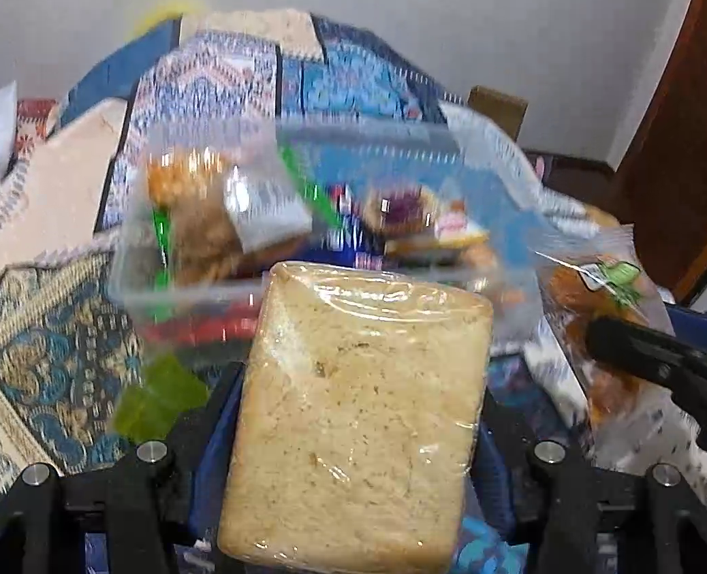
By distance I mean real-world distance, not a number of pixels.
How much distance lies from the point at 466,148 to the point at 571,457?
20.09 inches

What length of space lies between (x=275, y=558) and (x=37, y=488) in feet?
0.166

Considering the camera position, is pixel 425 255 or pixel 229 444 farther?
pixel 425 255

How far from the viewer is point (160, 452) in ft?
0.242

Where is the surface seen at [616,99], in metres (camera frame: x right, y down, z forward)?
(1.316, -0.917, 1.634)

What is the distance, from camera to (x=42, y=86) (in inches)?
40.33

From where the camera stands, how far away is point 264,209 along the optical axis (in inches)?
7.78

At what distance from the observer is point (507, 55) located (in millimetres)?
1390

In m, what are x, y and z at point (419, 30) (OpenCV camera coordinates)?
(0.233, -0.898, 1.266)

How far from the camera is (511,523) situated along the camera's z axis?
0.208ft

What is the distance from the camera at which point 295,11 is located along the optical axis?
563 millimetres

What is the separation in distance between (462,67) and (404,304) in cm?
160.9

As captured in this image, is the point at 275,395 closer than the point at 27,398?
Yes

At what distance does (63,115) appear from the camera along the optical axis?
1.544ft

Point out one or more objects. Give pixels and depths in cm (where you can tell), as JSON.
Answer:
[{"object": "bed", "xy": [38, 342], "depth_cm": 21.0}, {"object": "green jelly cup", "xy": [157, 398], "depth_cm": 17.1}, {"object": "clear plastic bin", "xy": [188, 289]}]

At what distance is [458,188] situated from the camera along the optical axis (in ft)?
1.310

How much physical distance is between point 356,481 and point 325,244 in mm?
167

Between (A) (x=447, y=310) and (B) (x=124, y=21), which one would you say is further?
(B) (x=124, y=21)
